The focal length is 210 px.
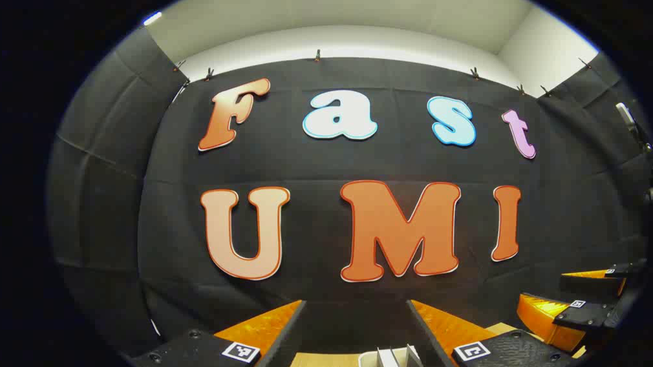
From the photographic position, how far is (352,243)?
1.787ft

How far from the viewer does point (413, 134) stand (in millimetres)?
595

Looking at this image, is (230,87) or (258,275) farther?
(230,87)

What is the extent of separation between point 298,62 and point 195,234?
807mm

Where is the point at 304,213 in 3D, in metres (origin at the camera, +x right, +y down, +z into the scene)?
(-0.062, 0.095, 0.577)

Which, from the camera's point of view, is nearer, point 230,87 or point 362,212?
point 362,212

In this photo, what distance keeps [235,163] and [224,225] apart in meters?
0.22

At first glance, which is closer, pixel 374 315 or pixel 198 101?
pixel 374 315

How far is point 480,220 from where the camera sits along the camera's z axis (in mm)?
491

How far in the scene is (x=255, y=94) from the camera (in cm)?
68.6

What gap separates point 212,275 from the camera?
22.47 inches

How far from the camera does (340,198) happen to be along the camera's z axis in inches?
22.67

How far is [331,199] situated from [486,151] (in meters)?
0.55

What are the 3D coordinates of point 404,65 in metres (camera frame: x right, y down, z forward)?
(0.275, -0.534, 0.644)

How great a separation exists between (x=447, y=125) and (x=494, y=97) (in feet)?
1.16

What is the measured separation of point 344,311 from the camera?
1.703 ft

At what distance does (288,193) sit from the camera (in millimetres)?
589

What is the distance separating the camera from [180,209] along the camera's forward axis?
23.91 inches

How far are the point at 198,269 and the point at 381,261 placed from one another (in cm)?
62.5

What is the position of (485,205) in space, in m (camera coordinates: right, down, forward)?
(0.489, 0.061, 0.500)

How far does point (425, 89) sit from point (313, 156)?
49.3 centimetres
